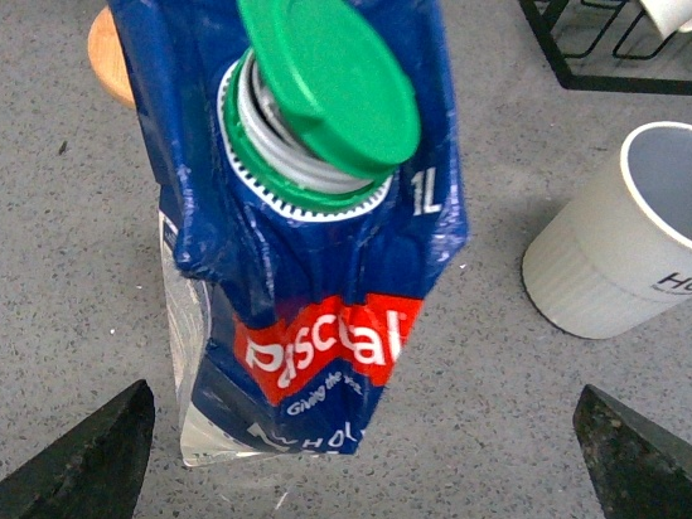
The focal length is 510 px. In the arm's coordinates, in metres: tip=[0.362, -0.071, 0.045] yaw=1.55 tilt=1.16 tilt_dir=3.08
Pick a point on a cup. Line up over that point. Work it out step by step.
Cup: pixel (629, 251)
Going straight down, the gripper lands at: (364, 401)
Error right in the picture ≈ 0.141 m
Error up in the picture ≈ 0.113 m
Picture right, in the arm's axes = (cos(yaw), sin(yaw)) = (cos(1.55), sin(1.55)) = (0.021, 1.000)
Picture up, in the arm's axes = (-sin(yaw), cos(yaw)) = (-1.000, 0.021)
Move = error right × picture right + error up × picture up = 0.141 × (0.021, 1.000) + 0.113 × (-1.000, 0.021) = (-0.110, 0.143) m
Target = tip + move = (0.362, -0.071) + (-0.110, 0.143) = (0.252, 0.072) m
Length of the move = √((-0.110)² + 0.143²) = 0.180 m
Lined up already (within 0.02 m)? 0.180 ≥ 0.02, so no
